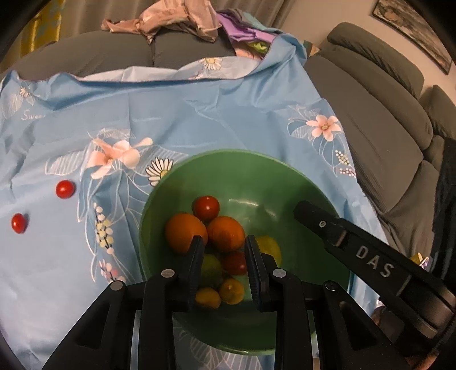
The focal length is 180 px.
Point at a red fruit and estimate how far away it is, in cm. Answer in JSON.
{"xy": [206, 207], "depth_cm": 20.2}
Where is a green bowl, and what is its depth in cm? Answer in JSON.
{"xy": [258, 190], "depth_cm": 23.4}
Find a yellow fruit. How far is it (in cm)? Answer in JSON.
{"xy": [231, 292], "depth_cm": 15.2}
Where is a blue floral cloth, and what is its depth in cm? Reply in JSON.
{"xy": [110, 133], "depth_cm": 24.2}
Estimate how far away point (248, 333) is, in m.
0.122
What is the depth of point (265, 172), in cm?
21.9
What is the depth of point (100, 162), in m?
0.188
